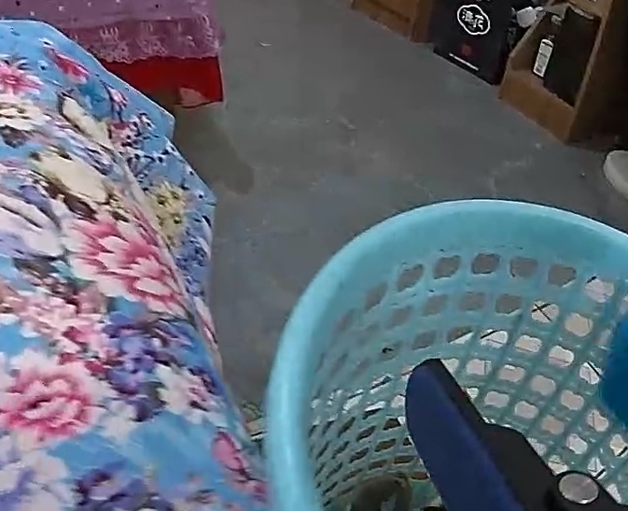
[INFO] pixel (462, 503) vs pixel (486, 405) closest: Pixel (462, 503).
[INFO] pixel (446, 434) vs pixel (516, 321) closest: Pixel (446, 434).
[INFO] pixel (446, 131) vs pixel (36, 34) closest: Pixel (36, 34).
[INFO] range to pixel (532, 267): 285mm.
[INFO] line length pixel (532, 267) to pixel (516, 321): 35mm.
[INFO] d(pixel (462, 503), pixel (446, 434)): 14mm.
